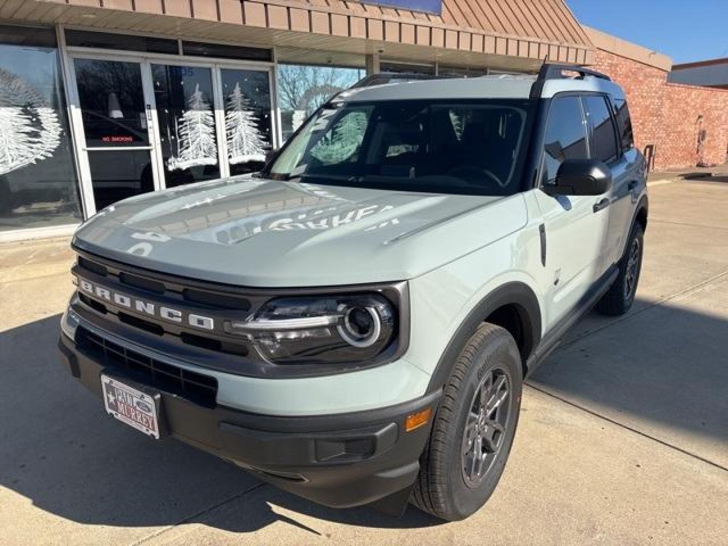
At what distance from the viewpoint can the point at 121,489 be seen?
2.70 metres

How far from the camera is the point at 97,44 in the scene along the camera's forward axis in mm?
7559

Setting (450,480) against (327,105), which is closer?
(450,480)

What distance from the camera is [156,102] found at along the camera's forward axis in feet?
27.1

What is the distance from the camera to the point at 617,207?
4.08 metres

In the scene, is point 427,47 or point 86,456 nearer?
point 86,456

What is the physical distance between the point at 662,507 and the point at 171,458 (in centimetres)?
237

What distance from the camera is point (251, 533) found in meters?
2.41

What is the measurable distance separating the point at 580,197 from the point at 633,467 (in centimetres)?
148

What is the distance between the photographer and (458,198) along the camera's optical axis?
2.71m

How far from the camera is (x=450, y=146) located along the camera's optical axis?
3158mm

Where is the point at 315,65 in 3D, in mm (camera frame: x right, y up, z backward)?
(-871, 3696, -10125)

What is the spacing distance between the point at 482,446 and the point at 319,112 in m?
2.53

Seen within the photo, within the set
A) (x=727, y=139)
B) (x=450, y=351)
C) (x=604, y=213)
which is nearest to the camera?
(x=450, y=351)

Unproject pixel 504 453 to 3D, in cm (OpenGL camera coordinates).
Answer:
(67, -86, -269)

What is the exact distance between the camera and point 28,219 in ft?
25.0

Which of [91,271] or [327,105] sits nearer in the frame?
[91,271]

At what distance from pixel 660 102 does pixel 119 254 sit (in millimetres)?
19443

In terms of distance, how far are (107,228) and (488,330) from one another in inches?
66.9

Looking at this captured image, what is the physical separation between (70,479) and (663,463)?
9.75 feet

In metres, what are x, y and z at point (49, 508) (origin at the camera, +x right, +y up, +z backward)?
(-1.43, -1.07, -2.58)

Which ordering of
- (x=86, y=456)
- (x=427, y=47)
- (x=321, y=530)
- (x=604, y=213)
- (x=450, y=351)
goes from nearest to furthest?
(x=450, y=351) < (x=321, y=530) < (x=86, y=456) < (x=604, y=213) < (x=427, y=47)

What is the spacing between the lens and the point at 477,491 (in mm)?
2461
